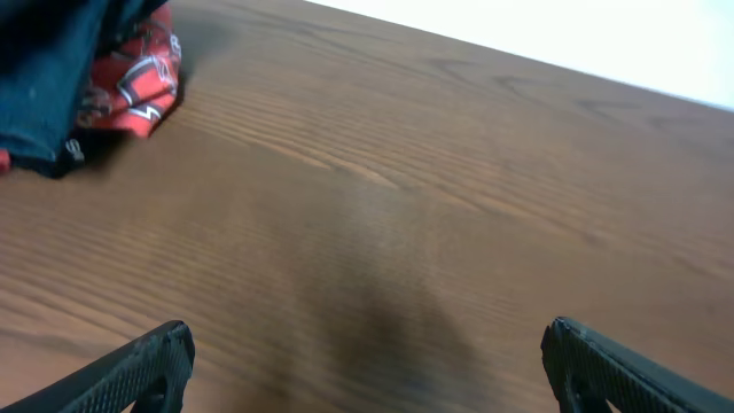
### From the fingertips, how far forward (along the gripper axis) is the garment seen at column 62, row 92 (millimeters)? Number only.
173

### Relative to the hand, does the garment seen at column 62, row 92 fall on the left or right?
left

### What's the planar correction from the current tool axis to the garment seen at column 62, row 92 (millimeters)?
197 to the left, 34 up

